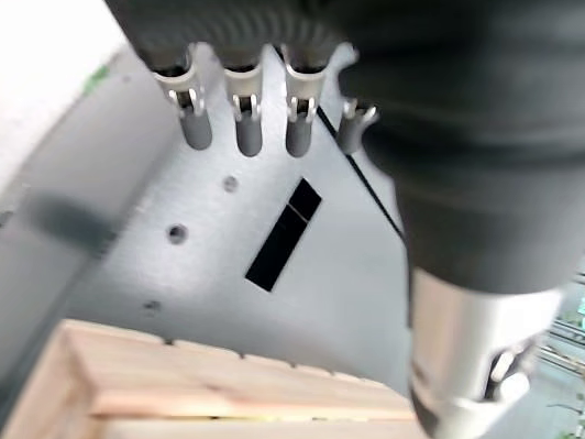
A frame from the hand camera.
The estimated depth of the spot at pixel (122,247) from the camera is 175 mm.
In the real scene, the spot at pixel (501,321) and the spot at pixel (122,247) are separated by 169 mm, point to point.
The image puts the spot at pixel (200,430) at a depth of 120 mm.
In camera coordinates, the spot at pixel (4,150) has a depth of 460 mm.
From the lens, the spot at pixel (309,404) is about 202 mm away.
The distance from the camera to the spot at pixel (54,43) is 484 mm.
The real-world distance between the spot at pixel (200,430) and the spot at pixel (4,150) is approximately 516 mm.
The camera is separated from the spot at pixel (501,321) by 65 mm.
